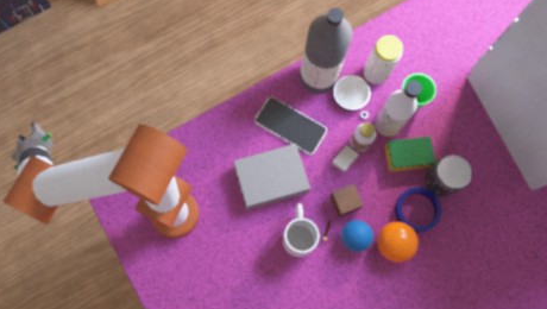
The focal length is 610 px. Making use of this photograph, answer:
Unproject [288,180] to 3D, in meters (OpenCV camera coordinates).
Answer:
(0.031, 0.055, 1.330)

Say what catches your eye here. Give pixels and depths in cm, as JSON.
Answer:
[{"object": "block", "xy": [345, 158], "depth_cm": 137.4}, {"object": "sponge", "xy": [410, 153], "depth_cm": 136.2}, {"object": "box", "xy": [271, 176], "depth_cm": 133.0}, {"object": "bowl", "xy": [351, 92], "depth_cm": 143.2}]

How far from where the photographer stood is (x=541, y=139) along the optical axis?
1.271 metres

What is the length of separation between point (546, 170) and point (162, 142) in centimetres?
85.9

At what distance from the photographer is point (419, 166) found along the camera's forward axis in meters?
1.377

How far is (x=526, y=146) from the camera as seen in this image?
1338 millimetres

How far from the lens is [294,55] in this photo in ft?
7.767

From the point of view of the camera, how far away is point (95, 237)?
7.096ft

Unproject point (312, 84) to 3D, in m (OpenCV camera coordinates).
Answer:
(0.087, -0.158, 1.384)

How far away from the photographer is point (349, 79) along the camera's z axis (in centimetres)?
142.6

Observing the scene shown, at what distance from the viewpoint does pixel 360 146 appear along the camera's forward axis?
136.2 centimetres

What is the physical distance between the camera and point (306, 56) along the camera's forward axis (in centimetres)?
129.0
